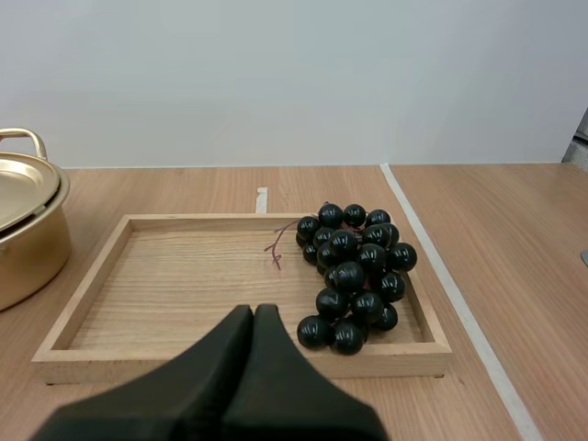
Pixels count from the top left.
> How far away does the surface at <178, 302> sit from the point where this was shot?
The image puts the surface at <178, 302> at a depth of 273 mm.
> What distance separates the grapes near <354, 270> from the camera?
Measured from the camera, the grapes near <354, 270> are 231 mm away.
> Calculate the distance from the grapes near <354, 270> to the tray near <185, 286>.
Measured point to point, the grapes near <354, 270> and the tray near <185, 286> are 140 mm apart.
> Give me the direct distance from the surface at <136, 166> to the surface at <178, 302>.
The actual distance between the surface at <136, 166> and the surface at <178, 302> is close to 270 mm.
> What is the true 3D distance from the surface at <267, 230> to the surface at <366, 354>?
Measured point to point, the surface at <267, 230> and the surface at <366, 354> are 163 mm apart.
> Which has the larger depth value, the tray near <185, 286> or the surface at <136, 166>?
Of the tray near <185, 286> and the surface at <136, 166>, the one farther from the camera is the surface at <136, 166>.
